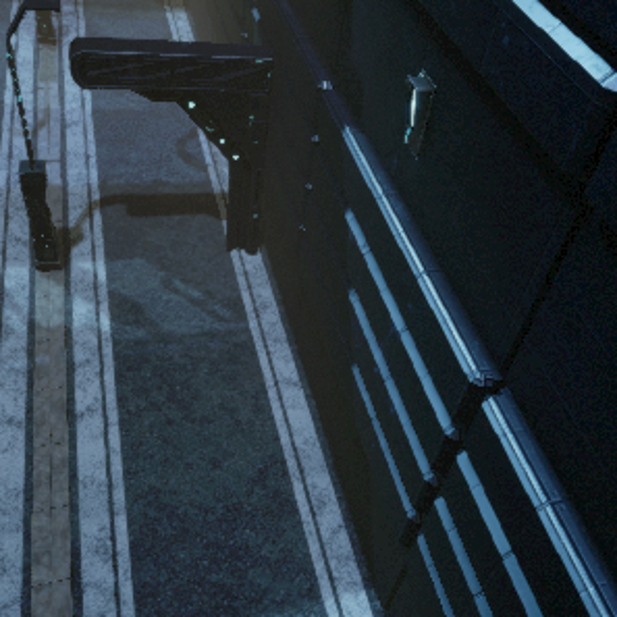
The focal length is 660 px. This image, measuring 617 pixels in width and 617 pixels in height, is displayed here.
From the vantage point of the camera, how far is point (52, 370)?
43.8 ft

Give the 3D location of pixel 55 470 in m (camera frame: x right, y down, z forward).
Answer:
(-4.23, 2.77, 11.87)

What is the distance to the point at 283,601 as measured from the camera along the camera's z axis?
34.9 feet

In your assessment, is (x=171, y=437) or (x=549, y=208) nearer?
(x=549, y=208)

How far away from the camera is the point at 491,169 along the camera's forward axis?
6.17 meters

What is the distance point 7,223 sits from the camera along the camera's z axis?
16213 mm

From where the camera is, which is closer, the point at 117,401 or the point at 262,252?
the point at 117,401

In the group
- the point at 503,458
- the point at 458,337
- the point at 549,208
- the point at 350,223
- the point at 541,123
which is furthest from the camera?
the point at 350,223

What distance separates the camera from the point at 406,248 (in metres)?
7.87

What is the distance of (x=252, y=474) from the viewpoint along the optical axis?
40.0ft

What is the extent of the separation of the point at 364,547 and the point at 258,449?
8.91 ft

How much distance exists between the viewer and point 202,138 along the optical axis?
19811 mm

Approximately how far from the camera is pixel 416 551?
836 centimetres

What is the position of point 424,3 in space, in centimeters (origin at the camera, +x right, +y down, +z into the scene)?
(121, -312, 673)

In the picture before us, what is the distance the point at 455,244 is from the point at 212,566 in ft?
22.9

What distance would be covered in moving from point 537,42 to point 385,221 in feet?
11.7

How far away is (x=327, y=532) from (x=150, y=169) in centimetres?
1118

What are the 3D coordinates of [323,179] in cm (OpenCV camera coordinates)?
(28, -205, 1072)

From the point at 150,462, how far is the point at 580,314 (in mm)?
9038

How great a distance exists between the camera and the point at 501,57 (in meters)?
5.46

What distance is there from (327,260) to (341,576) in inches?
206

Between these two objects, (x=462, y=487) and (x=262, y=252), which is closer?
(x=462, y=487)

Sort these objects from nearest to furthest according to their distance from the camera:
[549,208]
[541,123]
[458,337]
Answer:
[541,123] < [549,208] < [458,337]
